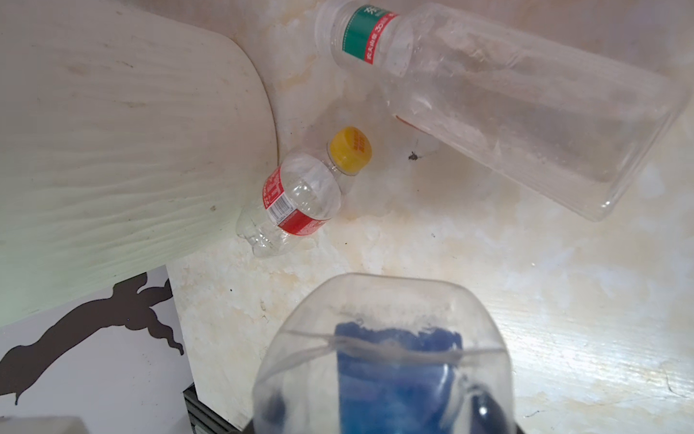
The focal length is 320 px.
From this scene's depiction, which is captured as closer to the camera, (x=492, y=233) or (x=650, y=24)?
(x=650, y=24)

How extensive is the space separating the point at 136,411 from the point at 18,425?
28.69 inches

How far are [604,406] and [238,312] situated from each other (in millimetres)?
437

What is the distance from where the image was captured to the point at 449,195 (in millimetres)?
236

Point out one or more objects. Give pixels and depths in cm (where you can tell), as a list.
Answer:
- blue-labelled bottle (383, 377)
- yellow-capped bottle (299, 198): 26.1 cm

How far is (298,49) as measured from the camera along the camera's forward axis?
0.306m

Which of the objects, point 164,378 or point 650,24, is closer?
point 650,24

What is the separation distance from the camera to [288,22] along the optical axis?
1.005 feet

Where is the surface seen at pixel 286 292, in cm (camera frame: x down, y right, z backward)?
(8.5, -7.0, -39.9)

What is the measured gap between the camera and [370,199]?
0.937 ft

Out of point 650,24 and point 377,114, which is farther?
point 377,114

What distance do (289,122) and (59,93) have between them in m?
0.167

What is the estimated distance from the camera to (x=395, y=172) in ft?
0.864

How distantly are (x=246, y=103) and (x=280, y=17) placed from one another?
8.0 centimetres

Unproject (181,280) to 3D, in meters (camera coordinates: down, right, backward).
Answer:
(0.104, -0.284, -0.598)

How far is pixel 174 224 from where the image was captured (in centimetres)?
29.3

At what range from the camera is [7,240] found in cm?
21.1

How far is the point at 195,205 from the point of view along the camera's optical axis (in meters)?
0.299
